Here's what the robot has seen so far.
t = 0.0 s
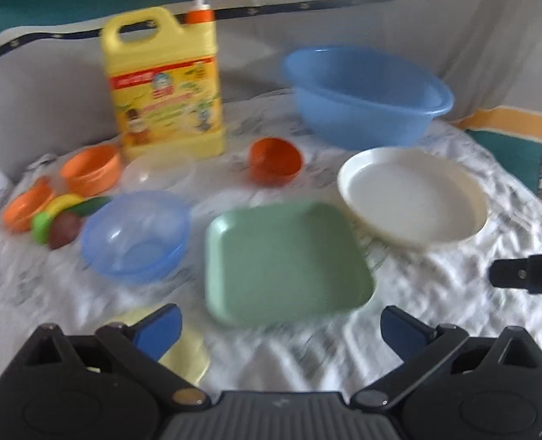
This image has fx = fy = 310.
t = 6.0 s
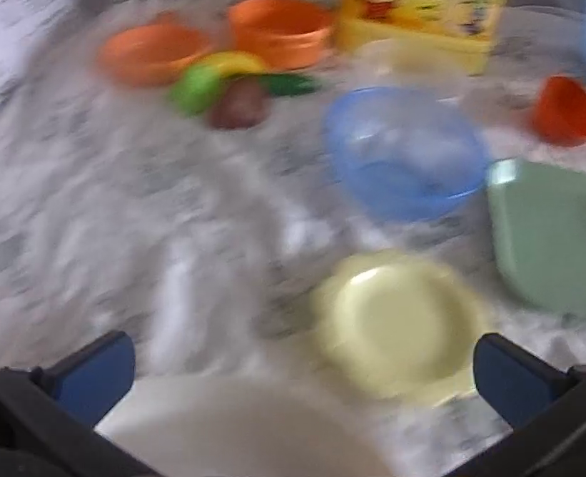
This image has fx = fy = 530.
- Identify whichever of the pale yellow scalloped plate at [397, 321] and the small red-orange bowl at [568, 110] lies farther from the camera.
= small red-orange bowl
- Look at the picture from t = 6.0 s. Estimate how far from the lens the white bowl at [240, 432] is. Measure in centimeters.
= 21.6
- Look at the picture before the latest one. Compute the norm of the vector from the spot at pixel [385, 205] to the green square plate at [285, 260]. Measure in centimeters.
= 14.2
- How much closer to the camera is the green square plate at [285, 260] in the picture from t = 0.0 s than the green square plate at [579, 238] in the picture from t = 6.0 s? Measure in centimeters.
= 4.5
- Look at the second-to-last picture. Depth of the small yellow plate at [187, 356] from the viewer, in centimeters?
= 21.0
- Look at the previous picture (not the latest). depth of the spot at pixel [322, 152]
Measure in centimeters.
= 42.8
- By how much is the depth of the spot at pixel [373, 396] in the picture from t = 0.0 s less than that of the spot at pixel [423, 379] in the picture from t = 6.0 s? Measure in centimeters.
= 18.9
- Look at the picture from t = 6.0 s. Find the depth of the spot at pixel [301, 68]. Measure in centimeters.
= 44.8
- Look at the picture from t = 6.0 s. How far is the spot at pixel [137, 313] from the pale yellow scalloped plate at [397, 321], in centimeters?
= 13.7
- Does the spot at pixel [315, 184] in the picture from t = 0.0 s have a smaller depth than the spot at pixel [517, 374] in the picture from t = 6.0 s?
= no
